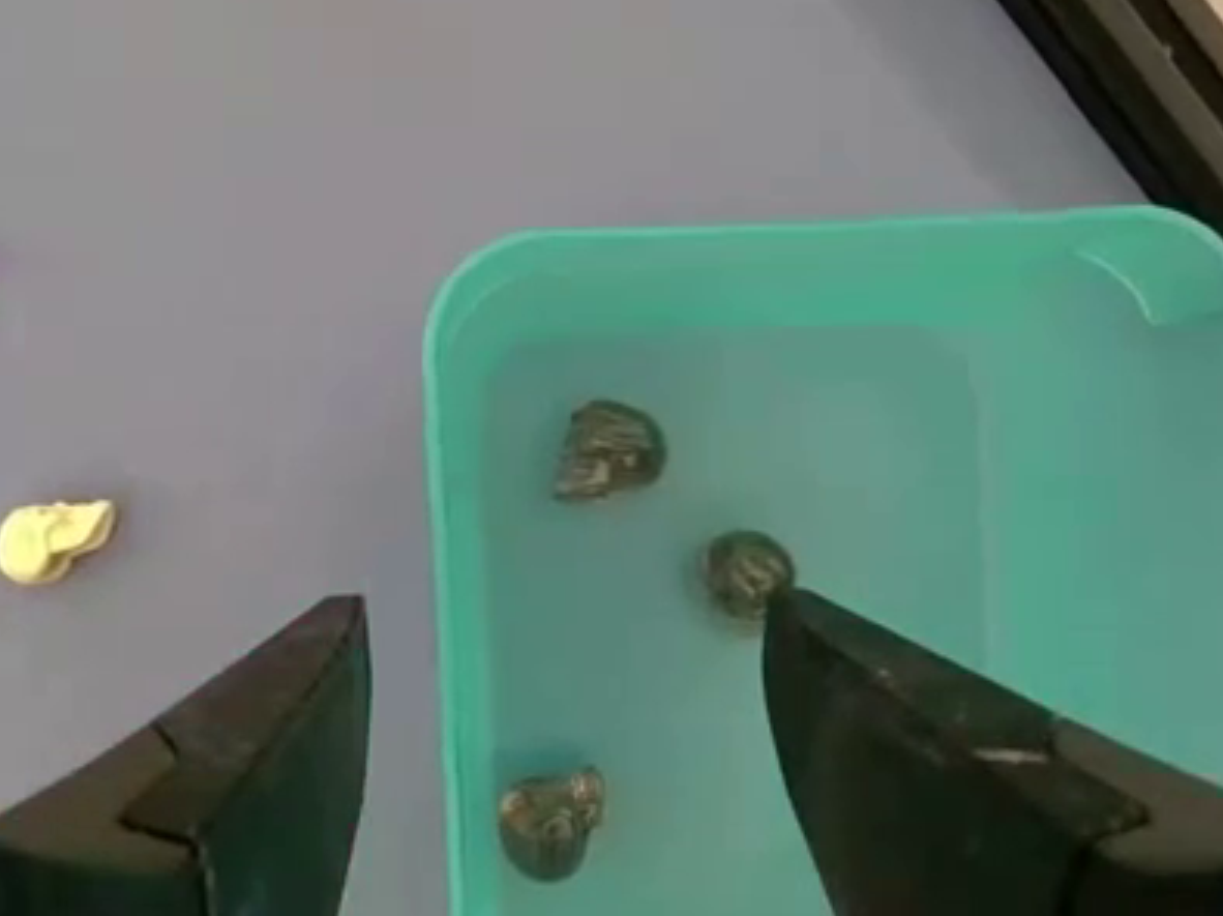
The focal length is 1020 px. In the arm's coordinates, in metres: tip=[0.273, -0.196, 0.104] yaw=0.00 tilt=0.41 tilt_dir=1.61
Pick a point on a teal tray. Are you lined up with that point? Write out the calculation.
Teal tray: at (951, 392)
Where the gripper would land: (526, 596)
Gap right in the picture ≈ 0.090 m
Gap up in the picture ≈ 0.043 m
Picture right, in the arm's axes = (cos(yaw), sin(yaw)) = (cos(0.00), sin(0.00)) = (1.000, 0.000)
Picture up, in the arm's axes = (-sin(yaw), cos(yaw)) = (0.000, 1.000)
Move = gap right * picture right + gap up * picture up = 0.090 * (1.000, 0.000) + 0.043 * (0.000, 1.000) = (0.090, 0.043) m
New position = tip + move = (0.273, -0.196) + (0.090, 0.043) = (0.363, -0.153) m
Distance to move = sqrt(0.090^2 + 0.043^2) = 0.100 m
Lined up (within 0.02 m)? 0.100 >= 0.02, so no
